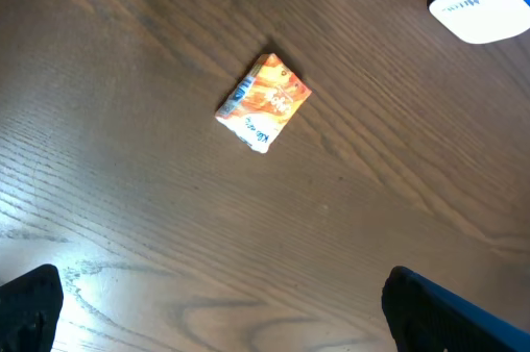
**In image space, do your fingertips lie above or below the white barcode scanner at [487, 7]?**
below

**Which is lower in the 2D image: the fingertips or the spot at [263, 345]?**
the spot at [263, 345]

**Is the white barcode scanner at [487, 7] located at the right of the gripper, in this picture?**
yes

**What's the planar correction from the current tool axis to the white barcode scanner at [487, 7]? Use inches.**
right by 10.0 / up by 2.6

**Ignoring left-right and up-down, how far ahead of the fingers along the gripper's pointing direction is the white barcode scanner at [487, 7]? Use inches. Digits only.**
11.1

